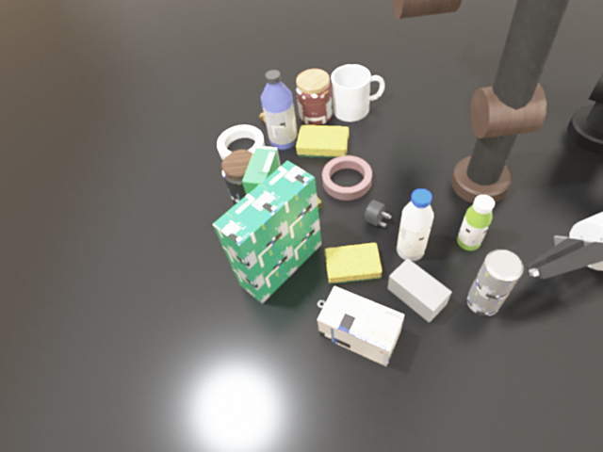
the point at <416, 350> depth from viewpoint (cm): 71.1
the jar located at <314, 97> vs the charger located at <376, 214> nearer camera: charger
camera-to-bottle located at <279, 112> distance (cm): 91.9
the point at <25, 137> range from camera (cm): 111.9
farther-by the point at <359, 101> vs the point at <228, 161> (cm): 17.0
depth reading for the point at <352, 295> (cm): 70.0
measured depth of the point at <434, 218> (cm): 85.6
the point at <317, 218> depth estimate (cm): 77.1
